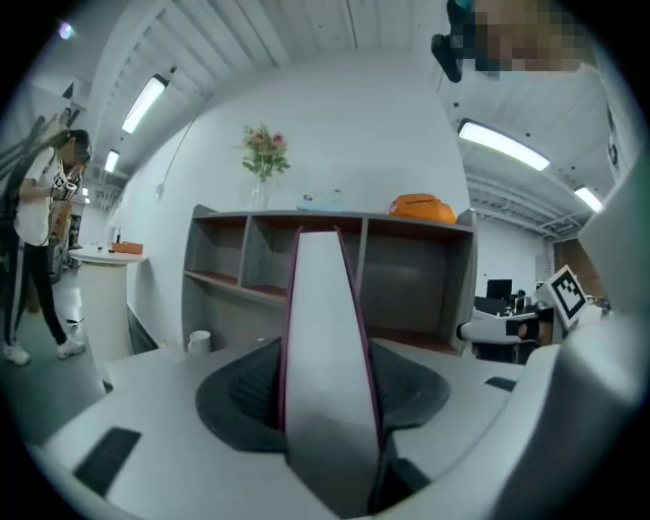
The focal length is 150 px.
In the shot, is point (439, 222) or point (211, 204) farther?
point (211, 204)

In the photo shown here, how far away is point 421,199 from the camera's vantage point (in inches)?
12.91

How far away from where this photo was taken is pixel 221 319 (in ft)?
1.765

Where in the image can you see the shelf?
(407, 274)

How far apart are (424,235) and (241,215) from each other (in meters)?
0.513

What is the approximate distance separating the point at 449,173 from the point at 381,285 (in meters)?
0.455

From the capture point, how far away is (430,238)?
1.201ft

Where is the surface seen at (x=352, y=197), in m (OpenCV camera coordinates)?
(0.087, -0.200, 0.461)

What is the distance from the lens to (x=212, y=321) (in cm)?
54.9

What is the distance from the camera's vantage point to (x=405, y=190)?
0.425 m

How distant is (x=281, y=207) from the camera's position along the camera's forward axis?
0.515 metres

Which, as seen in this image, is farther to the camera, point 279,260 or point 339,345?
point 279,260

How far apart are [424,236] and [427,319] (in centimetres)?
24.0

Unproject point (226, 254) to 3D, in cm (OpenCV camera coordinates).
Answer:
(-39.4, -2.4, 55.1)

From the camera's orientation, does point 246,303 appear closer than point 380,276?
No

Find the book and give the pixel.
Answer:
[326,326]

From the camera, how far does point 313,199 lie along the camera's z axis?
1.248ft

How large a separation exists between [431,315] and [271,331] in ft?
1.679

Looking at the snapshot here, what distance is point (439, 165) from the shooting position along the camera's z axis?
1.331 feet
